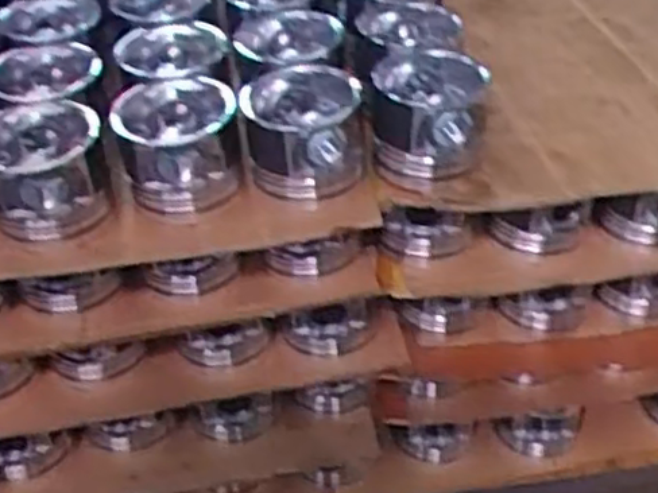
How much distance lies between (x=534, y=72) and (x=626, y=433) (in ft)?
1.549

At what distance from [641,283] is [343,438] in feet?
1.259

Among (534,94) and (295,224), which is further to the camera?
(534,94)

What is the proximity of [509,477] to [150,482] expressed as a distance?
446 mm

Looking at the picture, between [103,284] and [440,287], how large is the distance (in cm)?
34.9

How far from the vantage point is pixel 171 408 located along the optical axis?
1006 mm

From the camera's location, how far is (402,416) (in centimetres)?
108.0

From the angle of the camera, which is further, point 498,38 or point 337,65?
point 498,38

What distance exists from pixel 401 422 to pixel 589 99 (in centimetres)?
44.5

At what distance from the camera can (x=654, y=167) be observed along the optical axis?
0.912 metres

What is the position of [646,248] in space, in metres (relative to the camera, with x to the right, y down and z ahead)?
(0.347, 0.002, 0.963)

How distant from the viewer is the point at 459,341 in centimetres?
102.4

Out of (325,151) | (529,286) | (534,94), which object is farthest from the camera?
(534,94)

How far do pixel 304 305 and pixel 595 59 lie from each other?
1.544ft

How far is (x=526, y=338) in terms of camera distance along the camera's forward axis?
1029mm

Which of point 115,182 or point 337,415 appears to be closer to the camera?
point 115,182

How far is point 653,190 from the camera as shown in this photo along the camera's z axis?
0.903 meters

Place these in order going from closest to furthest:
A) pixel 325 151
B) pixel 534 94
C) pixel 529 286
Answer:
pixel 325 151
pixel 529 286
pixel 534 94

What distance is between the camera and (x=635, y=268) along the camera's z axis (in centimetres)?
94.8

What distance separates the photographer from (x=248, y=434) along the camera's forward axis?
1.029 meters

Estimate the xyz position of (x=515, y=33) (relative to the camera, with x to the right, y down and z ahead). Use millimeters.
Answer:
(241, -276, 1143)

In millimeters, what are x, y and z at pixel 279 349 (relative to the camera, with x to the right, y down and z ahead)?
(-54, 114, 984)

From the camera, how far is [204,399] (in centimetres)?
95.5
